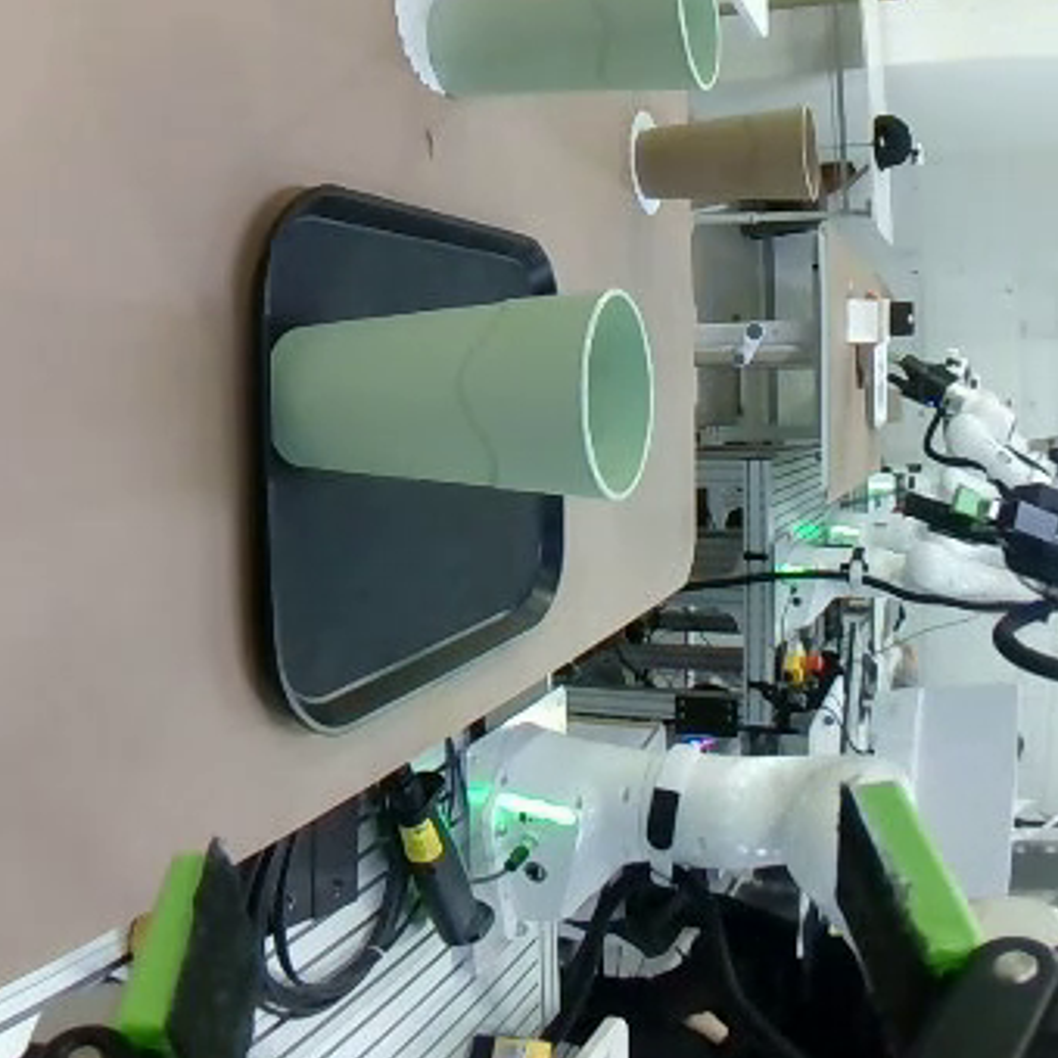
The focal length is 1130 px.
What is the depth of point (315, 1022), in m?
0.752
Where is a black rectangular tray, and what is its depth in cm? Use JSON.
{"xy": [399, 577], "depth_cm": 61.8}
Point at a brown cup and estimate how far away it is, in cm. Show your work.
Position in the image: (751, 157)
Opposite edges: (633, 155), (816, 155)
Size in pixels = 816 - 633 = 183 px
Physical size: about 16.7 cm
Depth = focal length * physical size / size in pixels = 1130 * 16.7 / 183 = 103.1 cm
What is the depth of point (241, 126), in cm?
47.2
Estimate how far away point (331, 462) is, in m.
0.493
